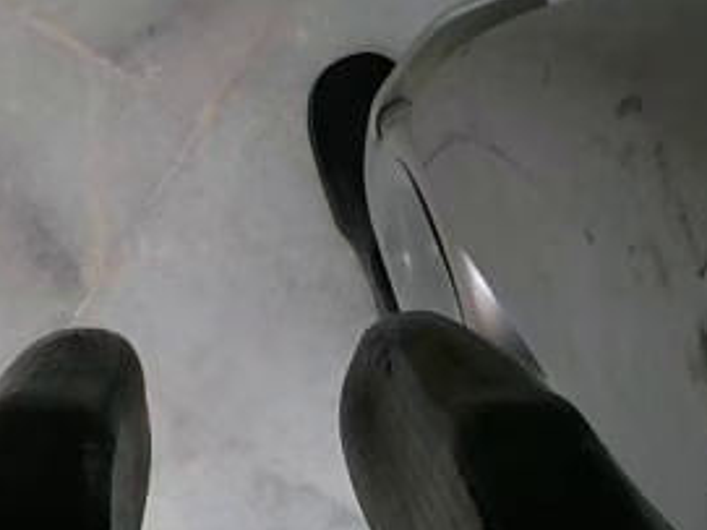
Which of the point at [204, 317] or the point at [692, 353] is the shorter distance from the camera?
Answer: the point at [692, 353]
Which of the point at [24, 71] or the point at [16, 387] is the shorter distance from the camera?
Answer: the point at [16, 387]
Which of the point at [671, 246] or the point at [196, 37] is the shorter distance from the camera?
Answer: the point at [671, 246]
